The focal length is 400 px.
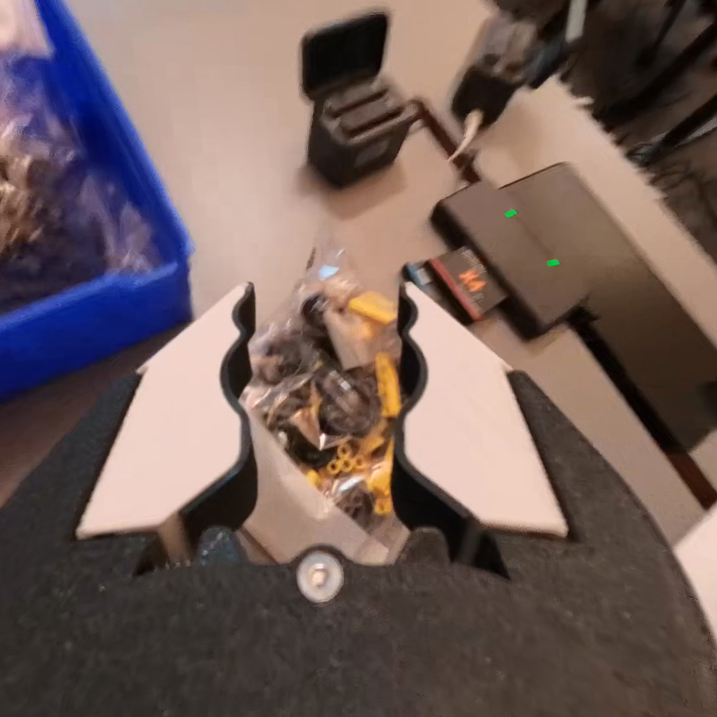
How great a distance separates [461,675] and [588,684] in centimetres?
1.4

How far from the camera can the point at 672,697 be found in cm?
5.1

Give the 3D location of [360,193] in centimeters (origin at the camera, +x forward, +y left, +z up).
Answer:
(32.0, 0.0, 13.9)

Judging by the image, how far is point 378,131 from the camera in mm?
278

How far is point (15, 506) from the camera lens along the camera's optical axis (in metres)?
0.063

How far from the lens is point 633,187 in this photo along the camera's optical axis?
0.396m

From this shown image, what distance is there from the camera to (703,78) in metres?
1.738

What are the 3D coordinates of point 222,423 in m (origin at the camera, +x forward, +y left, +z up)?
(0.079, 0.028, -0.012)

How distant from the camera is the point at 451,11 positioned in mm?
410

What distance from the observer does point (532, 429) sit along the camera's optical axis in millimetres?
83

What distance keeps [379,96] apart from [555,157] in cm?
20.1

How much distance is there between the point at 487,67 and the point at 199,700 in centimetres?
41.6

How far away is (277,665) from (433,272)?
273 mm

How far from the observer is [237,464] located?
0.234ft

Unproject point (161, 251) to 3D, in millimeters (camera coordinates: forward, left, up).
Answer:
(243, 128, 70)

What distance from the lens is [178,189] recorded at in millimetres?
285

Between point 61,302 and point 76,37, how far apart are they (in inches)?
5.81
